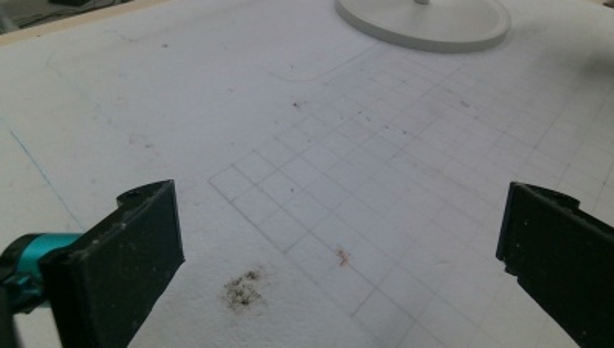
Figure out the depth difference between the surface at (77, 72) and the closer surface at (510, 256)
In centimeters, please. 19 cm
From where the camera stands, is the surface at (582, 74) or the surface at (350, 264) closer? The surface at (350, 264)
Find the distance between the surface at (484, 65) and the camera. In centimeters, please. 33 cm
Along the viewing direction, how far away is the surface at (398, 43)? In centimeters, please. 35 cm
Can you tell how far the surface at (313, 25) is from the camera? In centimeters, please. 37 cm
